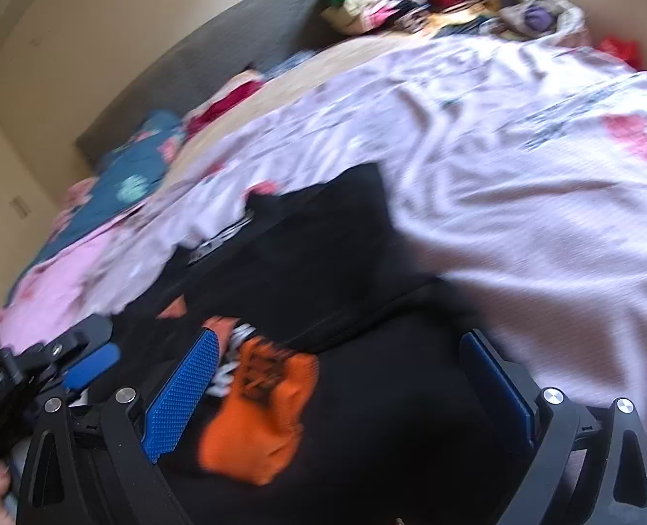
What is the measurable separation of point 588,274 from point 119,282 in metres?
0.65

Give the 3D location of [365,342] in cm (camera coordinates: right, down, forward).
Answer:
(2.3, 4.5, 16.5)

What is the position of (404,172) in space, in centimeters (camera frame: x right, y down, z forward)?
(7.6, -8.4, 26.6)

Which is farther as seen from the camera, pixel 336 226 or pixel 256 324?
pixel 336 226

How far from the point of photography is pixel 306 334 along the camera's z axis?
19.1cm

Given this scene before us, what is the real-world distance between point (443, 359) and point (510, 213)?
0.360 feet

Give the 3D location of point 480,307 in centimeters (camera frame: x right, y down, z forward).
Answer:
(7.9, 2.4, 13.6)

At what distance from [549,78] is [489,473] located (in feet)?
1.36

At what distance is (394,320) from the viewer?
0.541ft

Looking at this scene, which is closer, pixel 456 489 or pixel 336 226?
pixel 456 489

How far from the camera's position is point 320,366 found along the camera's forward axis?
16.9cm

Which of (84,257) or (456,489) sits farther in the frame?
(84,257)

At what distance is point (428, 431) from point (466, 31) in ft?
5.61

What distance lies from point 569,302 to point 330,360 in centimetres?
13.3

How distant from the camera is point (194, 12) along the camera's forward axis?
4.584ft

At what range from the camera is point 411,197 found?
241mm

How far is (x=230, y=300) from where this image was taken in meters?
0.25

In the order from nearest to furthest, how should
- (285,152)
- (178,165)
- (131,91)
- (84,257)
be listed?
(285,152)
(84,257)
(178,165)
(131,91)

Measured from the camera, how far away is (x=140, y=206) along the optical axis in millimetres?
903

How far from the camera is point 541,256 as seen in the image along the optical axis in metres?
0.14

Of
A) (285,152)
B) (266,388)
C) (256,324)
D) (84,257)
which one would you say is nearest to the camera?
(266,388)

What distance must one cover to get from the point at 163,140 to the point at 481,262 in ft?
4.52

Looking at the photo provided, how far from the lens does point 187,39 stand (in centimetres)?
145.0
